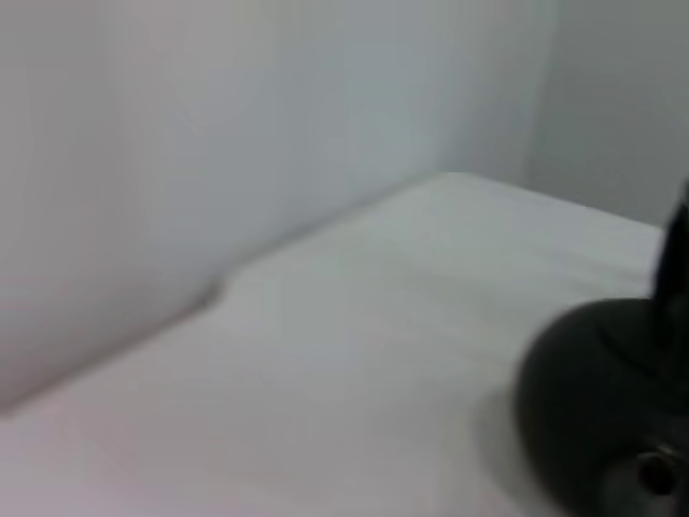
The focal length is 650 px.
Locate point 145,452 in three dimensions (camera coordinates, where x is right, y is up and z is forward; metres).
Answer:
(-0.096, -0.096, 0.332)

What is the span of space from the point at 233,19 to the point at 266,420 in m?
0.24

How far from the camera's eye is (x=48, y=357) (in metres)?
0.40

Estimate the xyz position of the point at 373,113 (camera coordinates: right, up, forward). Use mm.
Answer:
(32, 133, 591)

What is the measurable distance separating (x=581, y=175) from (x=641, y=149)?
7.9 centimetres

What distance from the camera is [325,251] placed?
54.3 cm

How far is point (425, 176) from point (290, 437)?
43.9 centimetres

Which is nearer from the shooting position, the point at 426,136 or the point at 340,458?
the point at 340,458

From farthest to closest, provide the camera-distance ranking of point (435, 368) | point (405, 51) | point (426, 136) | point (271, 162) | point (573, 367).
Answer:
point (426, 136) → point (405, 51) → point (271, 162) → point (435, 368) → point (573, 367)

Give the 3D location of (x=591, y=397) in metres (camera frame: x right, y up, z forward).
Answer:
(0.112, -0.060, 0.291)

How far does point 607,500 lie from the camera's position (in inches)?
10.84

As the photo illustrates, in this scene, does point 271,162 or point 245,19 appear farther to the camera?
point 271,162

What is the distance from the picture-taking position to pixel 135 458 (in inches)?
12.94

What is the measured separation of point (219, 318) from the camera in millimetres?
445

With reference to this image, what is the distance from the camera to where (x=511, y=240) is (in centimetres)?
59.3

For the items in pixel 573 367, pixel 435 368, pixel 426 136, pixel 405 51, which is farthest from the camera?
pixel 426 136

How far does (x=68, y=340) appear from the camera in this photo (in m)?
0.41

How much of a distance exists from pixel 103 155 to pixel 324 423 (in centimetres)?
19.6

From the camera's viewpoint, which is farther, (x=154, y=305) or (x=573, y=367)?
(x=154, y=305)

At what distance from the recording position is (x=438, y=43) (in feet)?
2.08

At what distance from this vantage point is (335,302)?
0.47 metres

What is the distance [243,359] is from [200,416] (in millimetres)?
56

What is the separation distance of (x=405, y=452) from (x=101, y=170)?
9.13 inches
